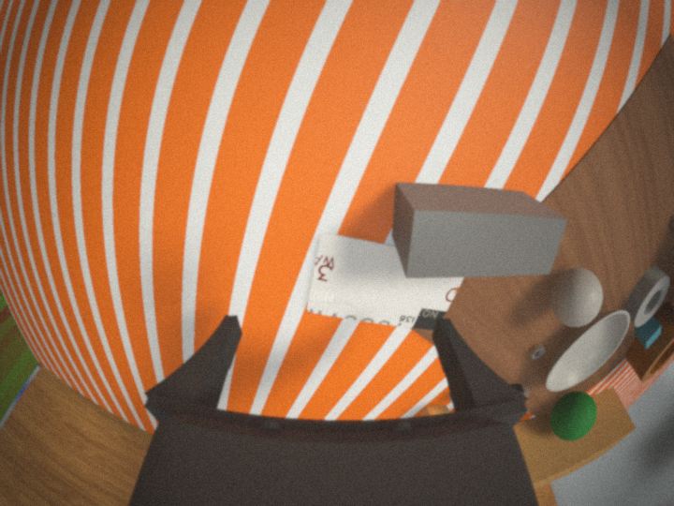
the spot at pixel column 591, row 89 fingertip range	19.5 cm
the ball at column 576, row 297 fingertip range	14.5 cm
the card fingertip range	4.8 cm
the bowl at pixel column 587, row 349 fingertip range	27.7 cm
